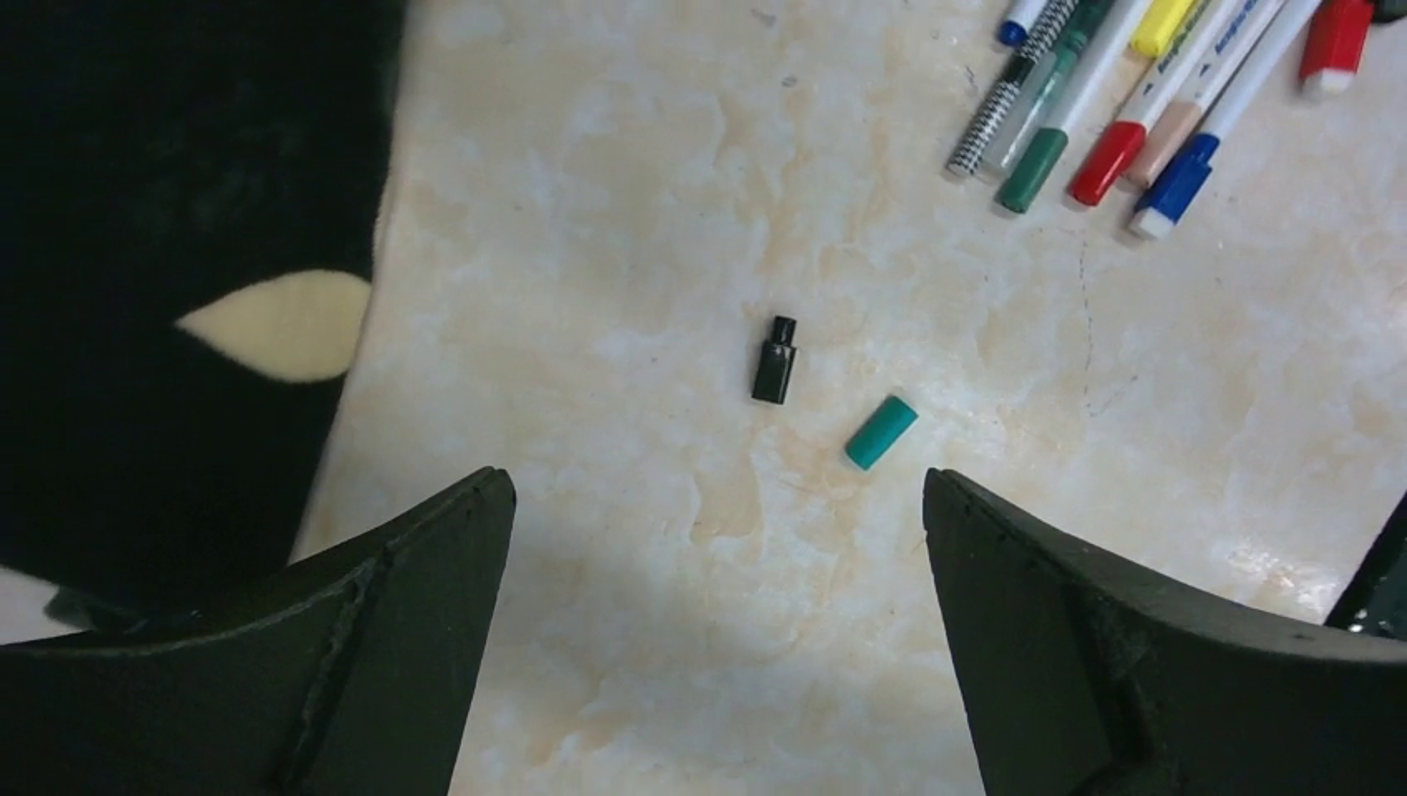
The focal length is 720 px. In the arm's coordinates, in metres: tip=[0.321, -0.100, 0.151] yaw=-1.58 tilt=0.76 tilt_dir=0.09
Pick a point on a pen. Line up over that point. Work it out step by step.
Pen: pixel (1165, 203)
Spot straight below the gripper: (747, 408)
Offset right in the image ≈ 0.154 m
Offset up in the image ≈ 0.078 m
Image right, in the arm's axes = (cos(yaw), sin(yaw)) = (cos(-1.58), sin(-1.58)) = (-0.009, -1.000)
Image up, in the arm's axes = (-sin(yaw), cos(yaw)) = (1.000, -0.009)
Move = offset right × image right + offset up × image up = 0.154 × (-0.009, -1.000) + 0.078 × (1.000, -0.009) = (0.077, -0.155) m
Target = tip + move = (0.321, -0.100) + (0.077, -0.155) = (0.398, -0.255) m
Length of the move = √(0.077² + (-0.155)²) = 0.173 m
Already lined up (within 0.02 m)? 0.173 ≥ 0.02, so no
